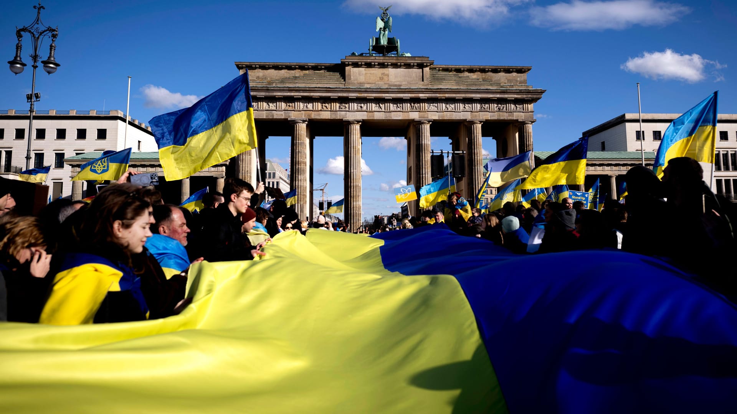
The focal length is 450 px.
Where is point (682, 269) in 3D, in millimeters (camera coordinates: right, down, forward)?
(1897, 377, 2707)

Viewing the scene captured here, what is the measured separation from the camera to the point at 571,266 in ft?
9.52

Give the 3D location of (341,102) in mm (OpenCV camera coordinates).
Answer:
(-2392, -9115, 39062)

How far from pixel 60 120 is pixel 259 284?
2965 inches

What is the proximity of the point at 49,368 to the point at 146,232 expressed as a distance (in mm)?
1184

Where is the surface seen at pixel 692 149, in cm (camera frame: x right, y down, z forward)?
(547, -97, 756)

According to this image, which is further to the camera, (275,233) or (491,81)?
(491,81)

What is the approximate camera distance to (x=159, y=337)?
6.40 ft

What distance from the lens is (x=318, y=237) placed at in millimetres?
8719

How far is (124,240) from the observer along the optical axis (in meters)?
2.52

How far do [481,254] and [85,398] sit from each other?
166 inches

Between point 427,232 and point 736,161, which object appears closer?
point 427,232

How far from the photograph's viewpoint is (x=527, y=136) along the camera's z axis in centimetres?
3884

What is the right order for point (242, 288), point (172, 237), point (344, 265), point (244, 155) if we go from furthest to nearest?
point (244, 155), point (344, 265), point (172, 237), point (242, 288)

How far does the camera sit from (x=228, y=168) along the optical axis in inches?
1745

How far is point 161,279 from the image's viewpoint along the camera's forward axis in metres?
2.84

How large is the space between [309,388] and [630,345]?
1.44 m

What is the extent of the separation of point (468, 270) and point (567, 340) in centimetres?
188

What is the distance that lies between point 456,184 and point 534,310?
41.3 meters

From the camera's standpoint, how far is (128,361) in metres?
1.70

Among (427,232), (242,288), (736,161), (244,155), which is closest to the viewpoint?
(242,288)

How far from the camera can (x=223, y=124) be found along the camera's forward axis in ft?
22.3

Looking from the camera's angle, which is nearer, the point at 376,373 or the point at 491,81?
the point at 376,373
